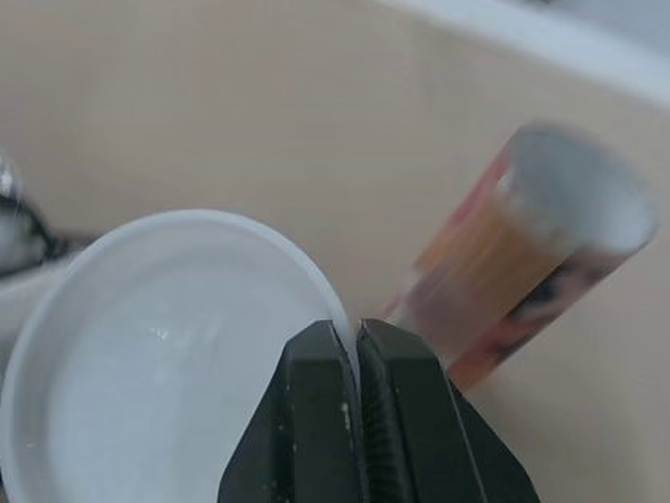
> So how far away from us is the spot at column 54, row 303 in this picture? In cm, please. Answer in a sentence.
The distance from the camera to the spot at column 54, row 303 is 13 centimetres.
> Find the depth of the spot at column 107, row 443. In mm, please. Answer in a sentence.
The distance from the camera to the spot at column 107, row 443 is 119 millimetres.
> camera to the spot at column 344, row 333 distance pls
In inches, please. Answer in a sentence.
From where the picture was taken, the spot at column 344, row 333 is about 4 inches away.
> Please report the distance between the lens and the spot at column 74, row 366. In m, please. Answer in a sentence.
The spot at column 74, row 366 appears at a camera distance of 0.12 metres.
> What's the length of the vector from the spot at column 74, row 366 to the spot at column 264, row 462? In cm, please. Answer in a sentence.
The distance of the spot at column 74, row 366 from the spot at column 264, row 462 is about 7 centimetres.
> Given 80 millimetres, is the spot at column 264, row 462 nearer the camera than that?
Yes
